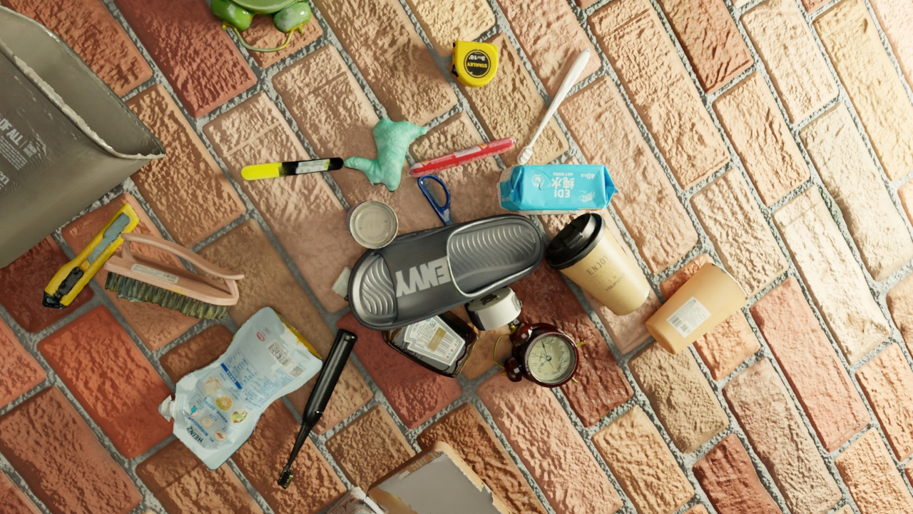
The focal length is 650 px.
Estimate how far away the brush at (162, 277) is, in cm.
76.4
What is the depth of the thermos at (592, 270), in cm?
86.2
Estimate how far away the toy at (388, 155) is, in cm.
82.0
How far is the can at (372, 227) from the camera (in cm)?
77.0
